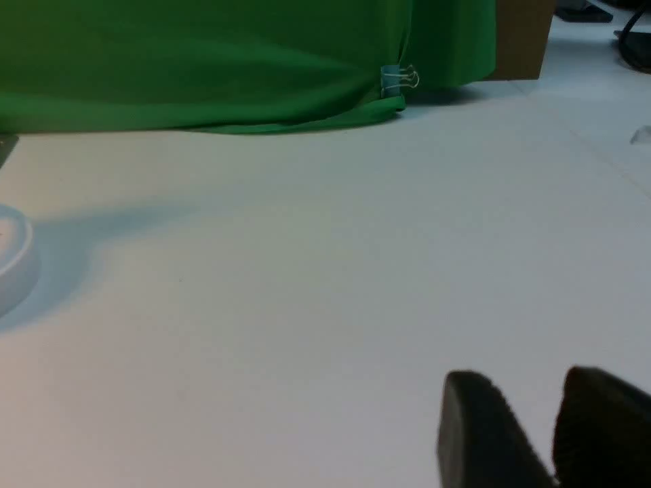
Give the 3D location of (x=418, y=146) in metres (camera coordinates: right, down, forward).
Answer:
(0.090, -0.095, 0.604)

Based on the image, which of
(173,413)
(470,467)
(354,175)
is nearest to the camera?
(470,467)

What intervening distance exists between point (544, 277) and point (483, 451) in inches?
14.15

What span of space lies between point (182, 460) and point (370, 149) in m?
0.380

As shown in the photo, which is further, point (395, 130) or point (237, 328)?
point (395, 130)

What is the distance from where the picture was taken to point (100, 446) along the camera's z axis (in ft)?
0.960

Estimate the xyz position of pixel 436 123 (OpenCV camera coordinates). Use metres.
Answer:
(0.117, -0.128, 0.657)

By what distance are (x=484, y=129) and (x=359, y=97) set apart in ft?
0.435

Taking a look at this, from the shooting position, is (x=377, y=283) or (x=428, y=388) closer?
(x=428, y=388)

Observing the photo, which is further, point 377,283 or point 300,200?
point 300,200

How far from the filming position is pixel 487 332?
1.226 feet

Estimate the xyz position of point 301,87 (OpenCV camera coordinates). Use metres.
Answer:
(-0.025, -0.158, 0.626)

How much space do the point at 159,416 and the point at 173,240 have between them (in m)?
0.170

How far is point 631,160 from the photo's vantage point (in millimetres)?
587

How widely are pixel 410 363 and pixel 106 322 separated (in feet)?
0.602

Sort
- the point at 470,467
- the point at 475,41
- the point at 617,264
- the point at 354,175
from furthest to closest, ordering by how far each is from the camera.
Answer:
the point at 475,41 → the point at 354,175 → the point at 617,264 → the point at 470,467

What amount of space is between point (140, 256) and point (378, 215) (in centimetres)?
18.6

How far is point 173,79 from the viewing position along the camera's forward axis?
0.604 metres

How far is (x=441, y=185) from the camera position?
53.5cm

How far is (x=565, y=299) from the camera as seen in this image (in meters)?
0.404

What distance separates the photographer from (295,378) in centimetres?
33.6

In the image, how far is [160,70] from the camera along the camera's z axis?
0.599 meters

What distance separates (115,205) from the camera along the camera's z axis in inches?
19.35
